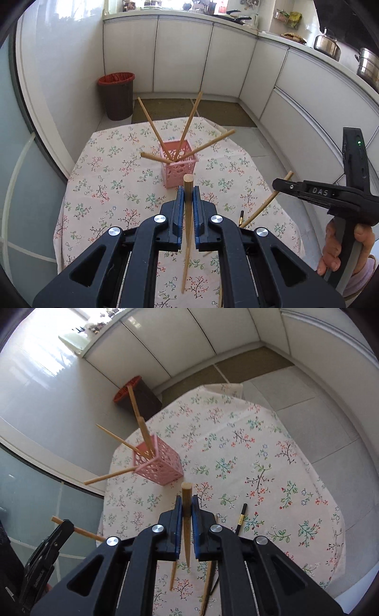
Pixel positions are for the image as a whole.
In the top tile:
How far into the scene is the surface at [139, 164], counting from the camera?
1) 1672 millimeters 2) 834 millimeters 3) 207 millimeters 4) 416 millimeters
4) 416 millimeters
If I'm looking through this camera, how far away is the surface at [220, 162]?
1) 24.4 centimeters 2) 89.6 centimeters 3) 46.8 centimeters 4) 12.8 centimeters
3) 46.8 centimeters
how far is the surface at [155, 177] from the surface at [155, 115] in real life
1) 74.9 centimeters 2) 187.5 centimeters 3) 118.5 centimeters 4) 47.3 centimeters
1) 74.9 centimeters
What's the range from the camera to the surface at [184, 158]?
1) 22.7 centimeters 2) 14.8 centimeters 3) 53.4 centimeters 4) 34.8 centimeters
4) 34.8 centimeters
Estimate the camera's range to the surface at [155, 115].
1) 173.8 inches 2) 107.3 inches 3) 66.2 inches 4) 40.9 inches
4) 40.9 inches
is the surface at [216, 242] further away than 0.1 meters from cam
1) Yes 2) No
2) No
